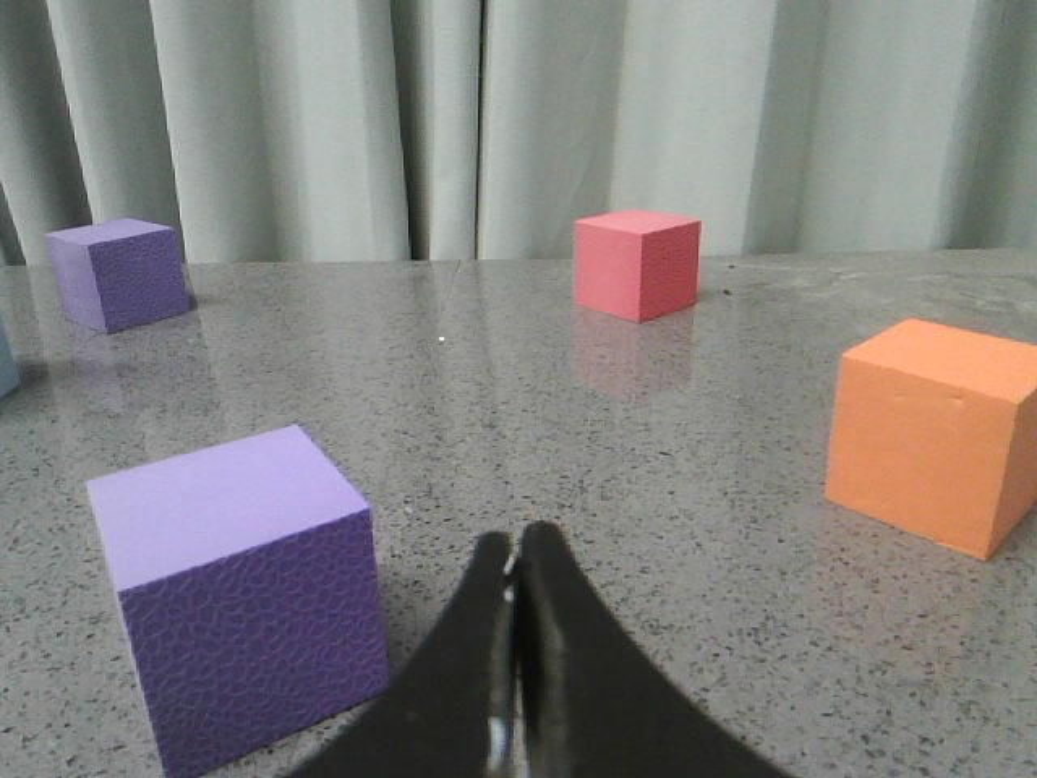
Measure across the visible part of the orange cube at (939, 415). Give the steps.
Physical size ≈ 8.6 cm
Edge pixels: (924, 538), (951, 325)
Size in the image = √((951 − 924)² + (538 − 325)²) = 215 px
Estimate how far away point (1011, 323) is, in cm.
51.2
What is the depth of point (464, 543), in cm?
29.8
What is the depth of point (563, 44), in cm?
65.2
